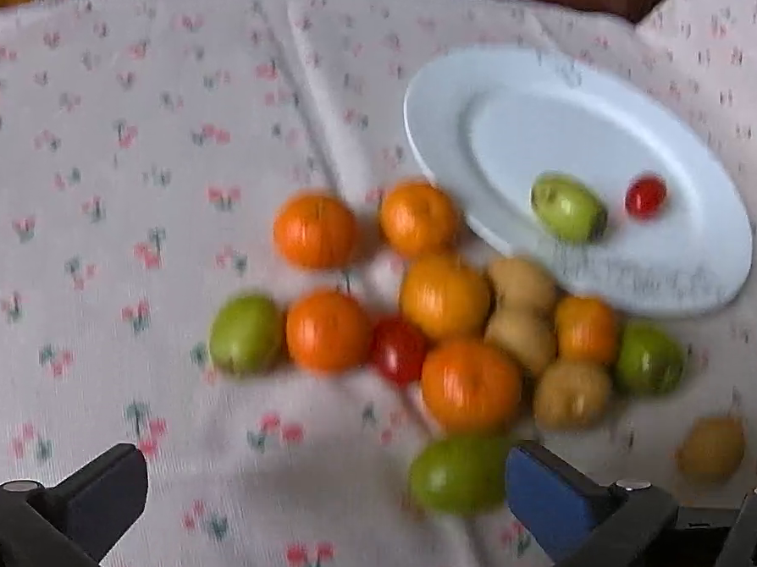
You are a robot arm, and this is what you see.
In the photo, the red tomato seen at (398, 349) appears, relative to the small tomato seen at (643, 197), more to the left.
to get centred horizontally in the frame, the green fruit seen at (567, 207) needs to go left.
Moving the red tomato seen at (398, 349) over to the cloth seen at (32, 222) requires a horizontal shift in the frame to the left.
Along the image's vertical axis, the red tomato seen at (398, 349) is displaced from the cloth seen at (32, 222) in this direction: down.
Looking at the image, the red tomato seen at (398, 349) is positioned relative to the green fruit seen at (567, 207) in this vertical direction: down.
